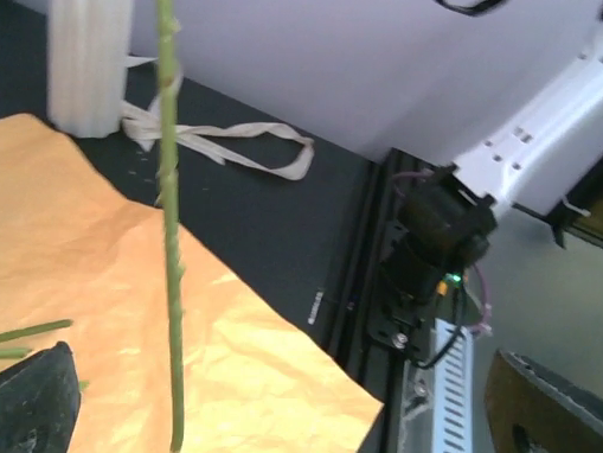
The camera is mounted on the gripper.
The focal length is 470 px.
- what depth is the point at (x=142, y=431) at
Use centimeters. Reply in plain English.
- The z-distance from the camera to the point at (x=142, y=431) is 33.4cm.
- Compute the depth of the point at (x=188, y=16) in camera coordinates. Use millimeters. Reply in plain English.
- Relative to the camera, the point at (x=188, y=16) sits at a depth of 727mm.
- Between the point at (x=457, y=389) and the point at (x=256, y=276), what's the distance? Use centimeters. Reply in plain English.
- A straight line from the point at (x=457, y=389) to the point at (x=256, y=276) would be 22.9cm long.
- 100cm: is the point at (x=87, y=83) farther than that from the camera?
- No
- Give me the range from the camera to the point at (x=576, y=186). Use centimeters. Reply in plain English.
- Measured from the camera, the point at (x=576, y=186) is 75.0cm away.
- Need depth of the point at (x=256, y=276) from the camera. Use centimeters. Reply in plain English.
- Looking through the camera, the point at (x=256, y=276) is about 48.3cm away.
